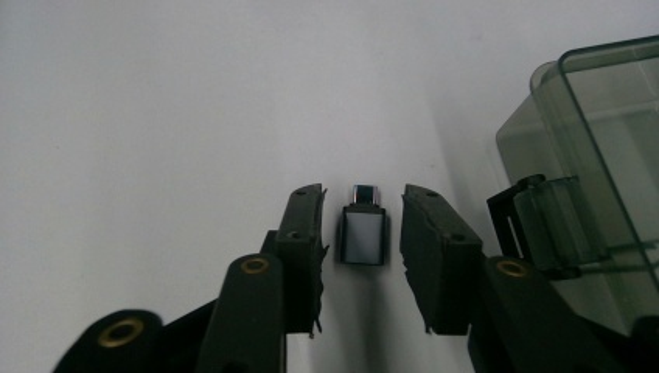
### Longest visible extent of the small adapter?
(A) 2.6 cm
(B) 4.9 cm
A

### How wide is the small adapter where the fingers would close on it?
1.4 cm.

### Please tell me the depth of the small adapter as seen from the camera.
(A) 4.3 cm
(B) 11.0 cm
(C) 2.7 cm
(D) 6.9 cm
B

